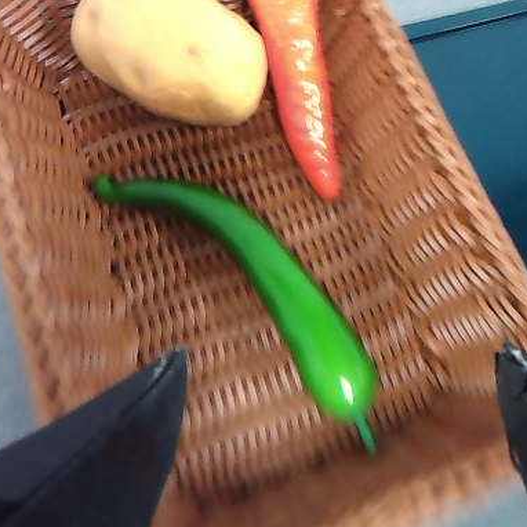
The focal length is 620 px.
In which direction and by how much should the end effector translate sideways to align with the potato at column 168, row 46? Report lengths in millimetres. 80 millimetres to the left.
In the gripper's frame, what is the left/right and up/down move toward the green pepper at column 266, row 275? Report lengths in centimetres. Go 3.4 centimetres to the left and 4.0 centimetres down.
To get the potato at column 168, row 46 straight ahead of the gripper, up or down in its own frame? To aim directly at the potato at column 168, row 46, the end effector must shift, in its own frame, up.
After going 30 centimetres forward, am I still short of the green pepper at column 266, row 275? No.
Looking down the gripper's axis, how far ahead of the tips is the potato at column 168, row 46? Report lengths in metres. I'd say 0.184 metres.
